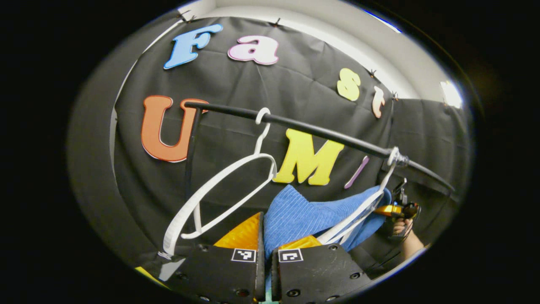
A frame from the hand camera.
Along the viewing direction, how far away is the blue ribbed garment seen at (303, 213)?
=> Approximately 11.2 centimeters.
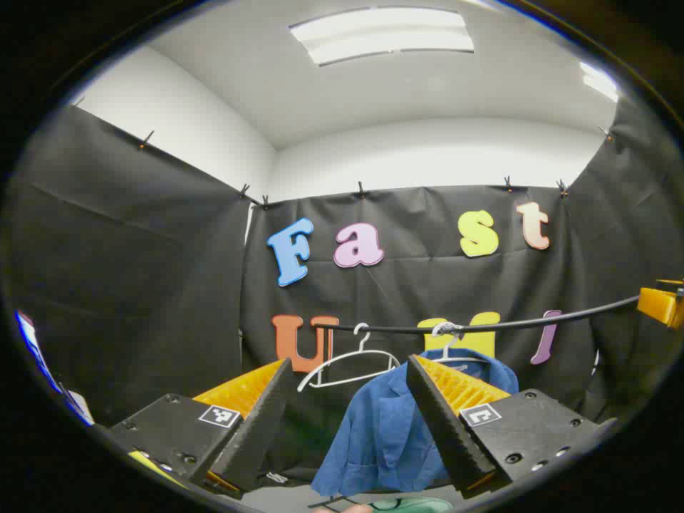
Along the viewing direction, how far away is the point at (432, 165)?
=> Approximately 152.8 centimeters.
